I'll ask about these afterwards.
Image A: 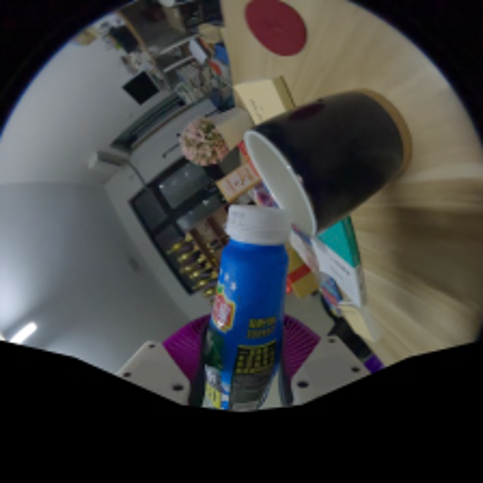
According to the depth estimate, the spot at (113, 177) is 10.7 feet from the camera.
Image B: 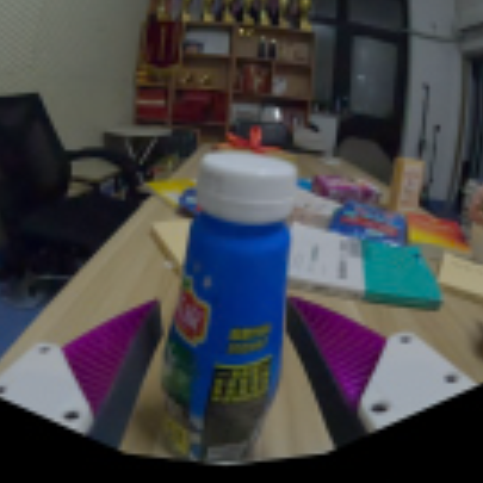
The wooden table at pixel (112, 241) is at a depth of 1.7 feet.
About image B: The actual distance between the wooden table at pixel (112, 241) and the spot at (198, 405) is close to 1.4 feet.
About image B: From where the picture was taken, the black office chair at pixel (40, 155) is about 4.0 feet away.
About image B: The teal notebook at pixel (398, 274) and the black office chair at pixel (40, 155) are 4.8 feet apart.
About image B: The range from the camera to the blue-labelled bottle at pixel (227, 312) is 0.4 feet.
